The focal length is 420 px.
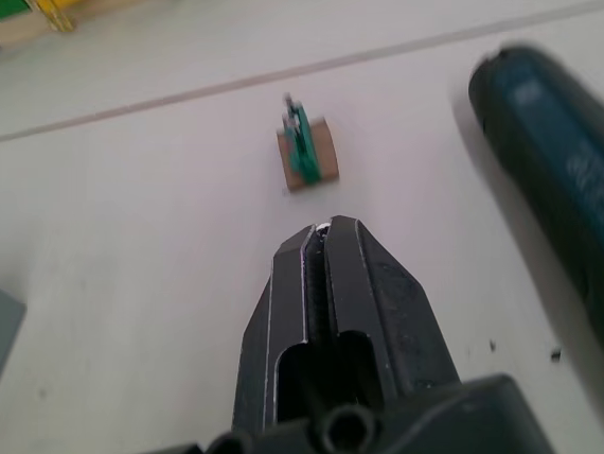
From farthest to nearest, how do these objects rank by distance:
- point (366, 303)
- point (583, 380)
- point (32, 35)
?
point (32, 35) → point (583, 380) → point (366, 303)

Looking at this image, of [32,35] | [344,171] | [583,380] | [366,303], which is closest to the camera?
[366,303]

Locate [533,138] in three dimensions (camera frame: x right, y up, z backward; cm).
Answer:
(8.2, 3.1, -14.6)

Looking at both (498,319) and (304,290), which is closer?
(304,290)

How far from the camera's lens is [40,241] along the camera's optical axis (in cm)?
19.0

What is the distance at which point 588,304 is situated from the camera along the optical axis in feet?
0.392

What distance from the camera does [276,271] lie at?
80mm

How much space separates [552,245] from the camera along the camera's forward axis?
13.7cm

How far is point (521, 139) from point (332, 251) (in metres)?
0.109

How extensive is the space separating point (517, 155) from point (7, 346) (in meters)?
0.211

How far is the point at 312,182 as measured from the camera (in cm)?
17.5

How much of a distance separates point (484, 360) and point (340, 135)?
0.109 metres

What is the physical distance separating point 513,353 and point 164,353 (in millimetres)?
111

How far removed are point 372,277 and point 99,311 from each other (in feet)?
0.428

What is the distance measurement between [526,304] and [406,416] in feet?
0.347

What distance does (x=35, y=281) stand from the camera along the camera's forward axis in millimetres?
179

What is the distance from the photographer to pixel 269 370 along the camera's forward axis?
6.3 cm

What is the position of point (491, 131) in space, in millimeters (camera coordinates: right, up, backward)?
(76, 38, -165)

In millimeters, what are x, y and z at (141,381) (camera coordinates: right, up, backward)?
(-53, -51, -138)

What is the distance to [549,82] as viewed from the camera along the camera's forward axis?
15.6cm

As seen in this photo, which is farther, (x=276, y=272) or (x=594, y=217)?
(x=594, y=217)

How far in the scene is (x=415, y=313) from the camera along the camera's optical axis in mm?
66

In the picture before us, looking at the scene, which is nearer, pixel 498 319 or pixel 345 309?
pixel 345 309
